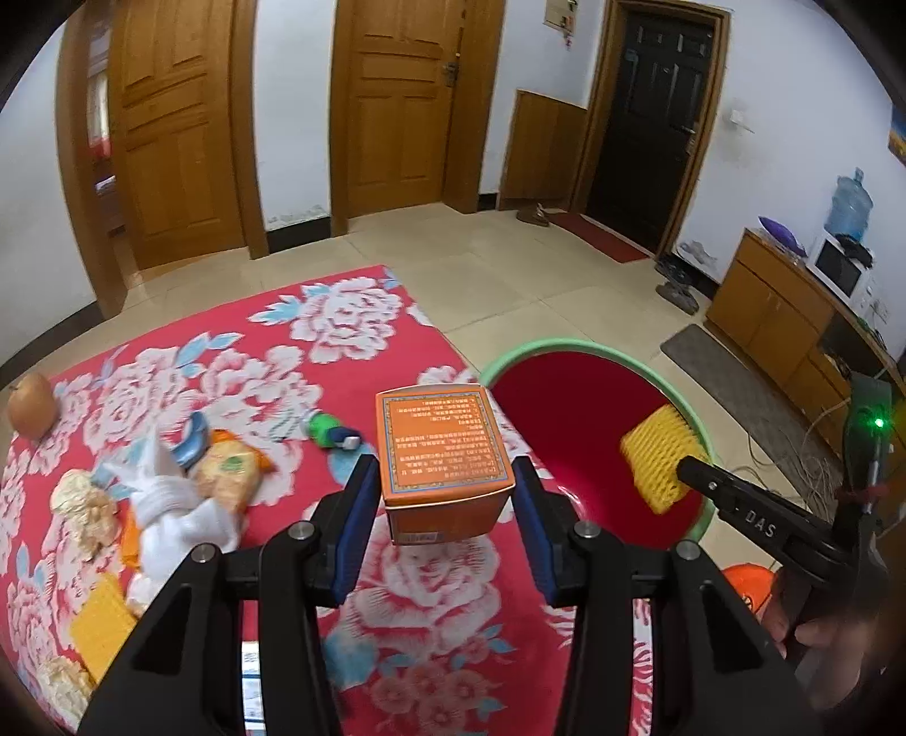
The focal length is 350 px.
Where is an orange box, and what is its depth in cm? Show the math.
Location: (442, 448)
Endpoints: (380, 469), (508, 456)
Size in the image = sqrt((508 - 380)^2 + (469 - 456)^2) = 129 px
Real size ≈ 4.2 cm
Distance = focal length * real size / size in the image = 350 * 4.2 / 129 = 11.4 cm
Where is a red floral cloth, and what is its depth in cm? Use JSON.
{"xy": [238, 374], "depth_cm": 25.8}
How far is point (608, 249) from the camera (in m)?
2.003
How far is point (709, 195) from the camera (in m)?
1.503
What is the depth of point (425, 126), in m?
1.765
